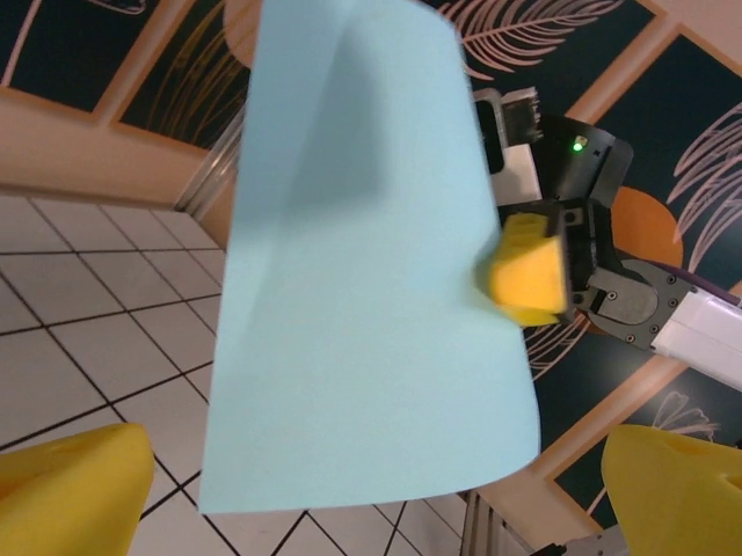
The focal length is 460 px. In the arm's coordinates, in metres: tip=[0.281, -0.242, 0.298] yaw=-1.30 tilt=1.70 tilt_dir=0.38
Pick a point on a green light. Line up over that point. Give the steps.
Green light: pixel (576, 146)
Where the gripper would land: below the image
Error right in the image ≈ 0.065 m
Error up in the image ≈ 0.229 m
Image right, in the arm's axes = (cos(yaw), sin(yaw)) = (cos(-1.30), sin(-1.30)) = (0.267, -0.964)
Image up, in the arm's axes = (-sin(yaw), cos(yaw)) = (0.964, 0.267)
Move = error right * image right + error up * image up = 0.065 * (0.267, -0.964) + 0.229 * (0.964, 0.267) = (0.238, -0.002) m
Goal = tip + move = (0.281, -0.242) + (0.238, -0.002) = (0.519, -0.244) m
Length of the move = sqrt(0.238^2 + (-0.002)^2) = 0.238 m
Lined up before the move (within 0.02 m)? 0.238 >= 0.02, so no
